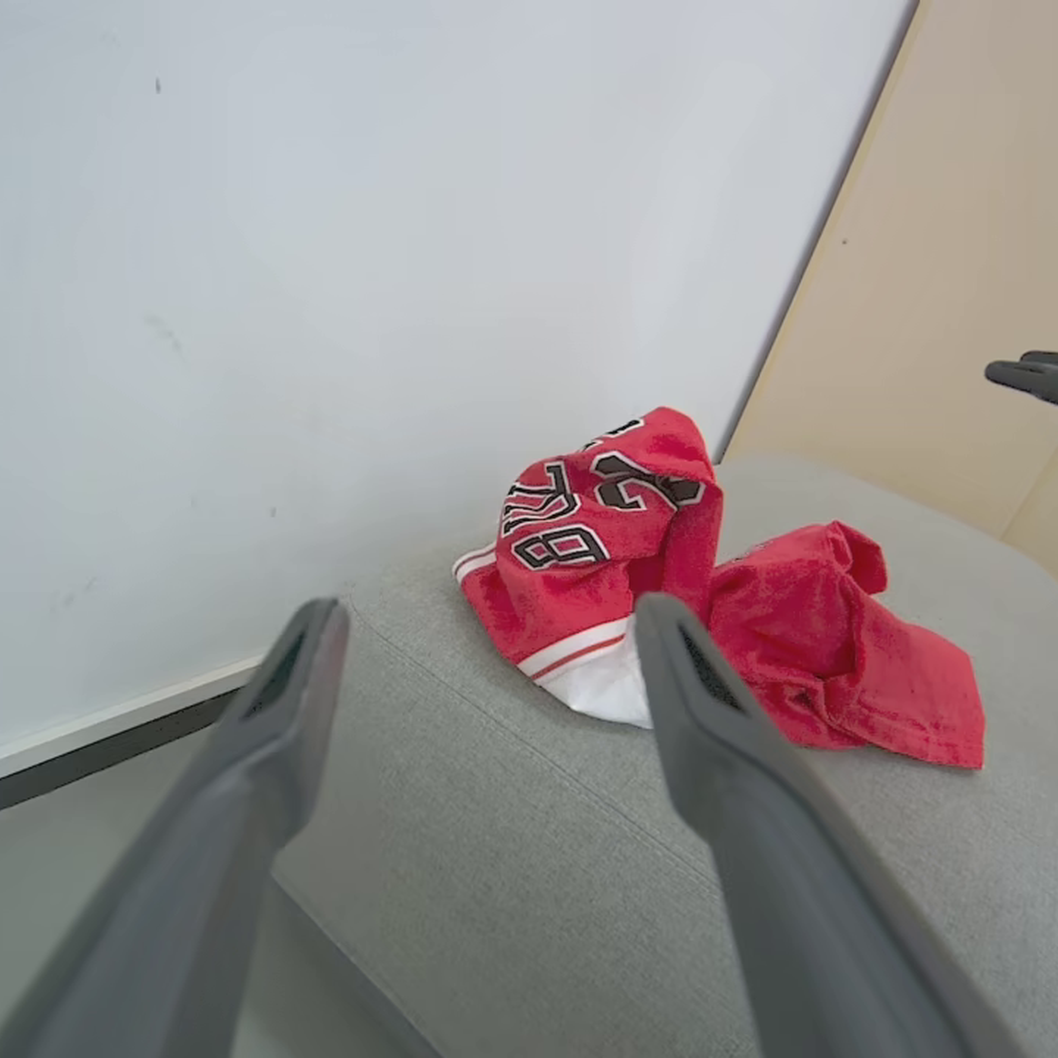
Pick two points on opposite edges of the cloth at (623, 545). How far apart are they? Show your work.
True size ≈ 17.6 cm
Edge pixels: (529, 675), (702, 439)
Apparent size = sqrt((702 - 529)^2 + (675 - 439)^2) = 293 px
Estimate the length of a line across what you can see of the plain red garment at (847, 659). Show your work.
True size ≈ 16.5 cm
Edge pixels: (757, 548), (930, 761)
Apparent size = sqrt((930 - 757)^2 + (761 - 548)^2) = 274 px
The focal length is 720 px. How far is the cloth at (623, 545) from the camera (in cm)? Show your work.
Distance = focal length * true size / apparent size = 720 * 17.6 / 293 = 43.2 cm
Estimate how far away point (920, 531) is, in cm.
79.8
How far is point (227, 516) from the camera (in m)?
0.677
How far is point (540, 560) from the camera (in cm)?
44.5
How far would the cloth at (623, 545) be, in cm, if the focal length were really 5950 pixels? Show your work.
Distance = focal length * true size / apparent size = 5950 * 17.6 / 293 = 357.4 cm
